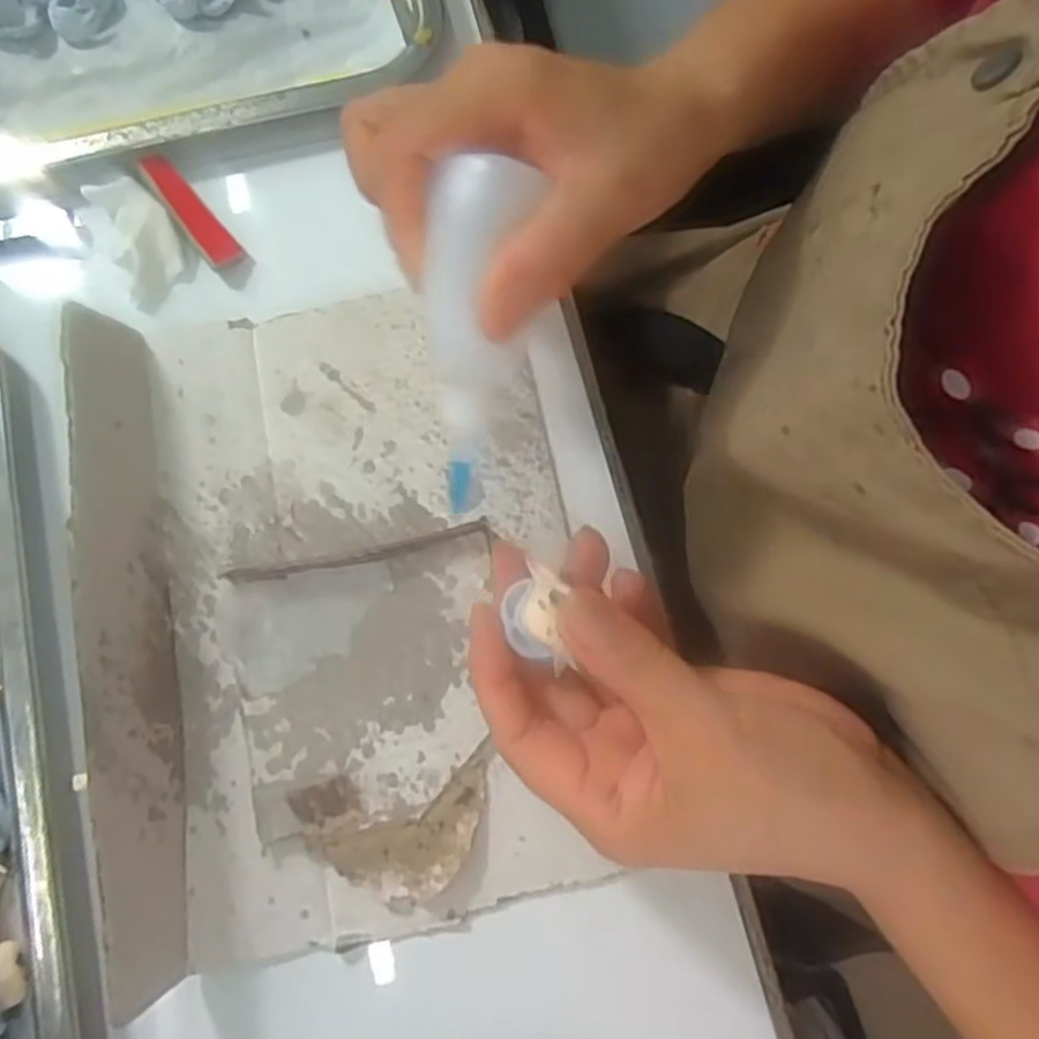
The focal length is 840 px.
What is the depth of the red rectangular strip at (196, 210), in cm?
36.3
